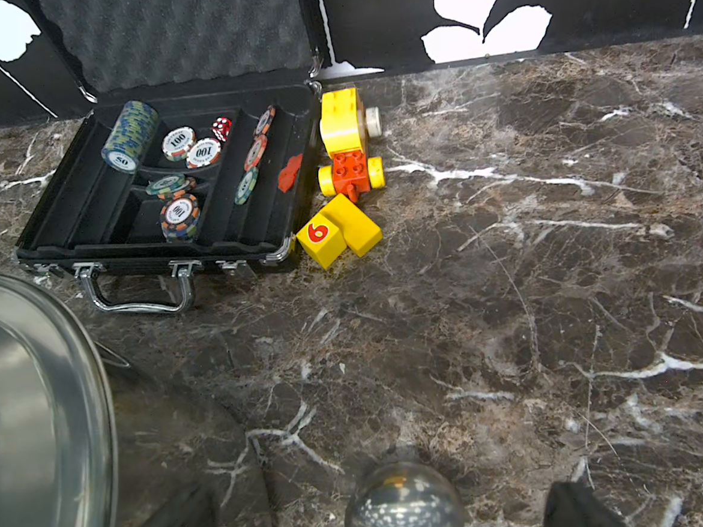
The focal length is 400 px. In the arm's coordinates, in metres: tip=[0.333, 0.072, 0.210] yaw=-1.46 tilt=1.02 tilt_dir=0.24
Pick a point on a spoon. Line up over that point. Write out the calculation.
Spoon: pixel (403, 514)
Where the gripper would land: (435, 518)
Offset right in the picture: about -0.020 m
Offset up in the picture: about 0.002 m
Picture right, in the arm's axes = (cos(yaw), sin(yaw)) = (cos(-1.46), sin(-1.46)) = (0.111, -0.994)
Picture up, in the arm's axes = (-sin(yaw), cos(yaw)) = (0.994, 0.111)
Move = offset right * picture right + offset up * picture up = -0.020 * (0.111, -0.994) + 0.002 * (0.994, 0.111) = (0.000, 0.020) m
Goal = tip + move = (0.333, 0.072) + (0.000, 0.020) = (0.333, 0.092) m
Distance to move = sqrt(0.000^2 + 0.020^2) = 0.02000 m
Already lined up (within 0.02 m)? 0.02000 >= 0.02, so no
